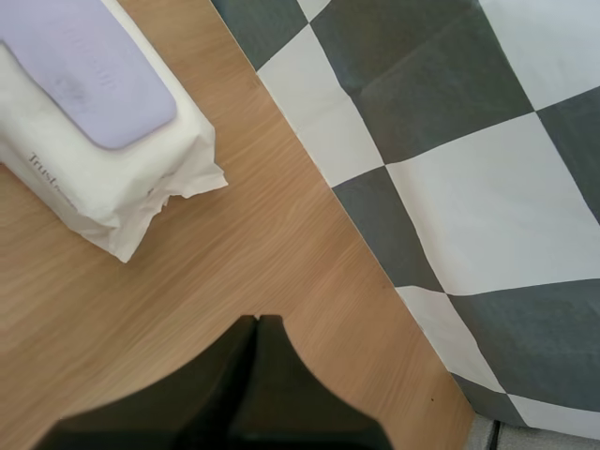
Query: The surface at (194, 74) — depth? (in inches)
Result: 13.8 in
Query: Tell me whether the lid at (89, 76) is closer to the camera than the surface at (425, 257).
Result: yes
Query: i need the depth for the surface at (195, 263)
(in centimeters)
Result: 31.5 cm
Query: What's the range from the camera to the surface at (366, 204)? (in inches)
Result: 16.5 in
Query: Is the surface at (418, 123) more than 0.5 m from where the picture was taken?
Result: no
